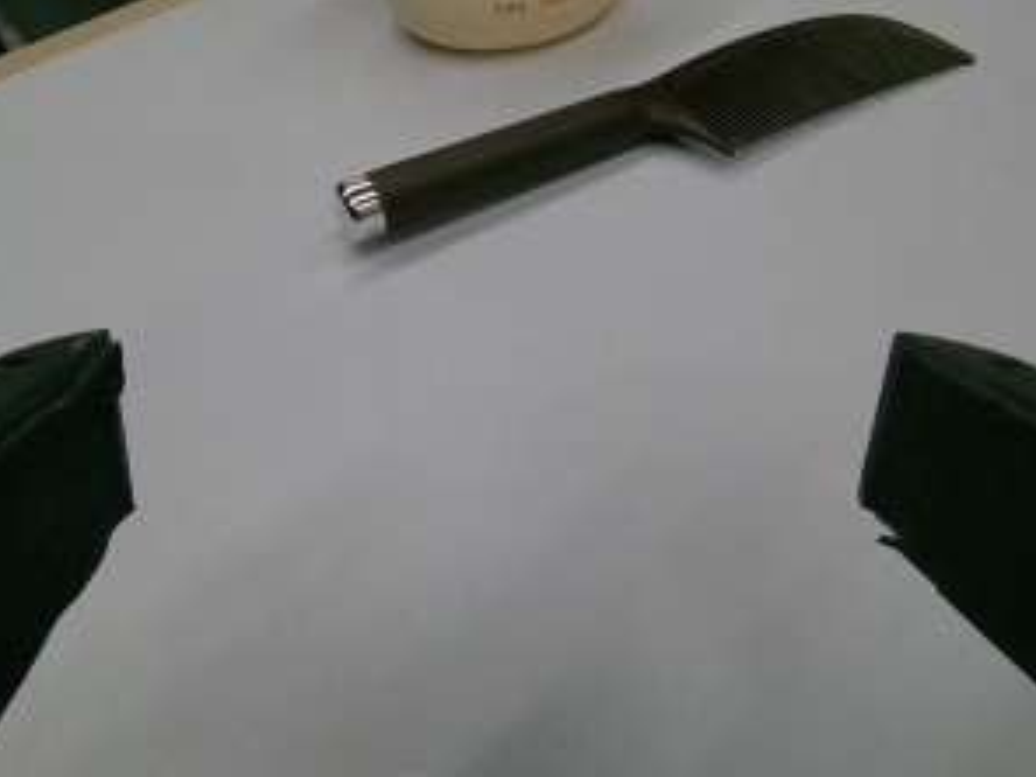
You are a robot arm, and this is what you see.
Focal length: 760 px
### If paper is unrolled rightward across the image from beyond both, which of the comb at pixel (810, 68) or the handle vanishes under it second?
the comb

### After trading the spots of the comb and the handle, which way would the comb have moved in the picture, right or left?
left

